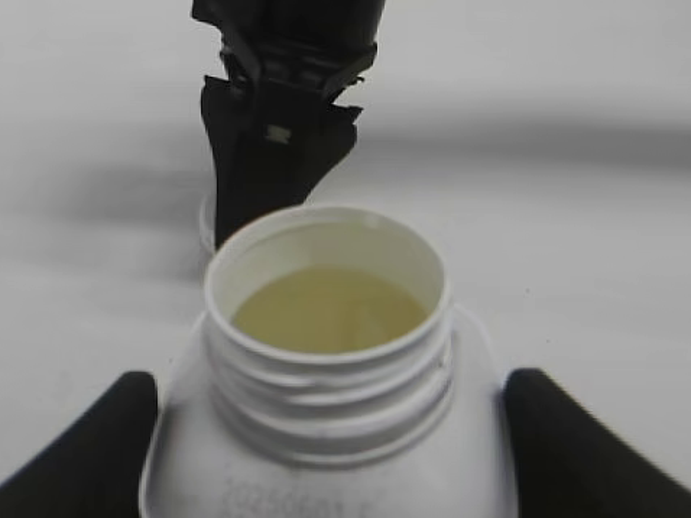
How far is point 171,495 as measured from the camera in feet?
0.32

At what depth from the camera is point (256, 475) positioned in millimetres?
95

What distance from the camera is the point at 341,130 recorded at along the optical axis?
11.05 inches

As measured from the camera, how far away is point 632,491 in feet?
0.28

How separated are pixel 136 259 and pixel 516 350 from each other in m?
0.15

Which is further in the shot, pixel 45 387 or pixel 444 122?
pixel 444 122

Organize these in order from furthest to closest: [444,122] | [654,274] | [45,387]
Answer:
[444,122], [654,274], [45,387]

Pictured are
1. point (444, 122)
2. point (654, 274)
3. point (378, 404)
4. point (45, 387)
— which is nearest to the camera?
point (378, 404)

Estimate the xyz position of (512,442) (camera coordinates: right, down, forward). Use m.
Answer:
(0.026, 0.028, 0.114)

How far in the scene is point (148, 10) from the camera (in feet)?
1.72

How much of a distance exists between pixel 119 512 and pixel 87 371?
0.15 m

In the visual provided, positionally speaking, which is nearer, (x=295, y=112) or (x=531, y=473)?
(x=531, y=473)

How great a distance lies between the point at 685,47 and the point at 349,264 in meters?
0.42

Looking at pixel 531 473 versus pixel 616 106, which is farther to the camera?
pixel 616 106

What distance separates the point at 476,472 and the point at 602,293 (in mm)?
187

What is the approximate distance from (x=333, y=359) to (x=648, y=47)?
0.43 meters

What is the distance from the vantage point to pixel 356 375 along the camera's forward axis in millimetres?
88

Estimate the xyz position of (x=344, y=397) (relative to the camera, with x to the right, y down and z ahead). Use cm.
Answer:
(0.0, 1.7, 8.8)

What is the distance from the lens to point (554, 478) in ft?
0.32

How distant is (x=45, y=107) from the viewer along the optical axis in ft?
1.32

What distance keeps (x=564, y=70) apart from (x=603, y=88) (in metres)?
0.03

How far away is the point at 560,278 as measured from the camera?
27.8 cm

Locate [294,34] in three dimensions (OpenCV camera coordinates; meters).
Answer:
(-0.019, -0.083, 0.257)
